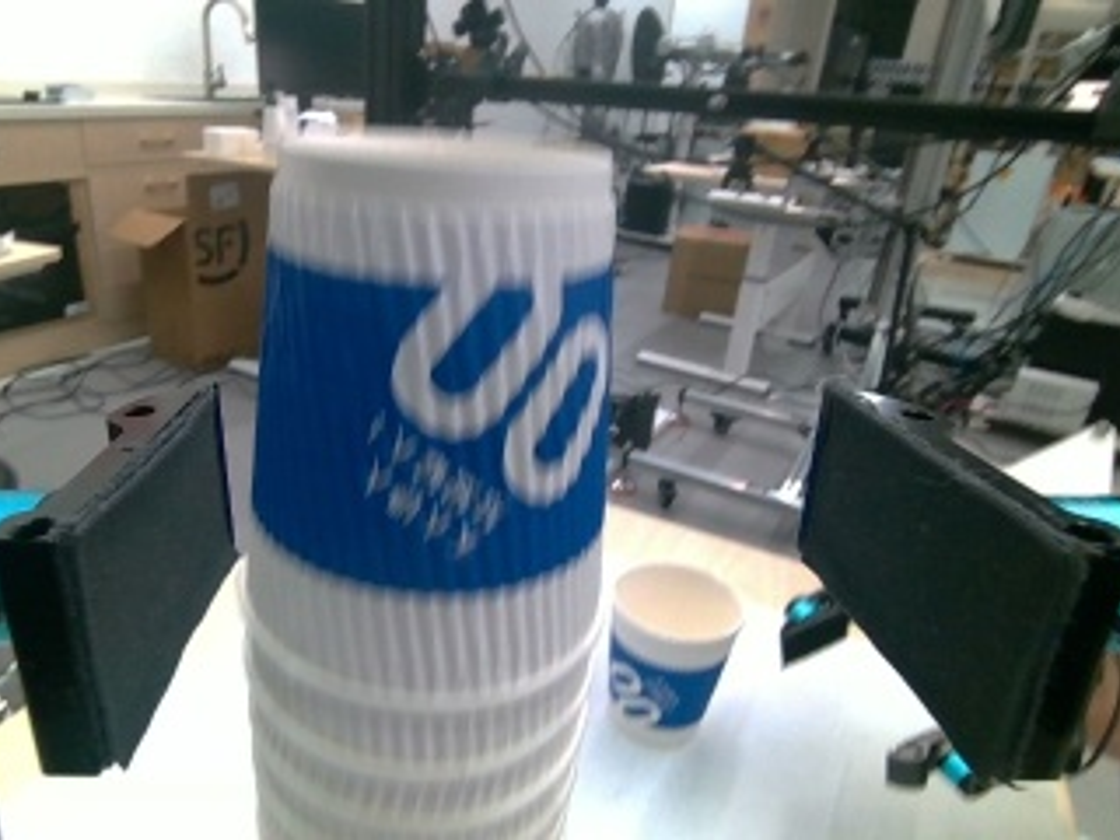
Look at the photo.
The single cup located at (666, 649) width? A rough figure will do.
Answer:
Around 7 cm
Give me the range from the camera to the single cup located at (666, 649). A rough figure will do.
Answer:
Around 42 cm
